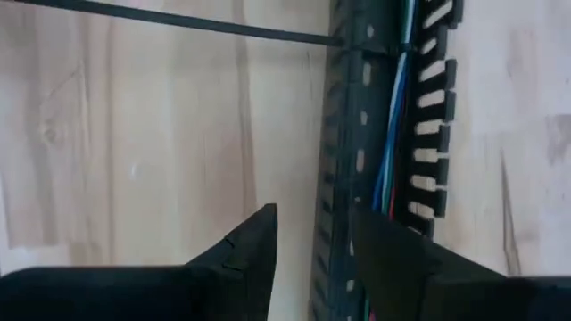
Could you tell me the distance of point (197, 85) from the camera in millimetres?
162

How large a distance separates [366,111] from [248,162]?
0.071m

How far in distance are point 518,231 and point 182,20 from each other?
0.240 metres

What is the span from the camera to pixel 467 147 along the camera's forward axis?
17.6cm

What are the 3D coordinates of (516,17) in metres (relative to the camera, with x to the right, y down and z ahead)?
(0.140, -0.088, 0.175)

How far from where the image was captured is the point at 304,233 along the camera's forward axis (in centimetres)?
17.0

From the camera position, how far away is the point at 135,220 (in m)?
0.163

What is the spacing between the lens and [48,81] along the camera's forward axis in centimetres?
15.5

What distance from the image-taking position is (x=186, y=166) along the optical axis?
16.4 cm

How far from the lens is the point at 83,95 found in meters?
0.157

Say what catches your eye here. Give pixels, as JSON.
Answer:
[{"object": "slotted bar", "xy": [343, 160]}, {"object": "cables", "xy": [393, 134]}]

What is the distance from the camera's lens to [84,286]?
34 mm

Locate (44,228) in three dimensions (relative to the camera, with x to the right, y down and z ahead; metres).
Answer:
(-0.135, 0.037, 0.159)

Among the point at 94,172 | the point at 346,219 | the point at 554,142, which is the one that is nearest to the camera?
the point at 346,219

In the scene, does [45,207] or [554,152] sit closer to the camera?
[45,207]

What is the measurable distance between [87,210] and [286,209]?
11.2 cm

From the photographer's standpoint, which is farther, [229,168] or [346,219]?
[229,168]

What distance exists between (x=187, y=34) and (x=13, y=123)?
0.106 metres
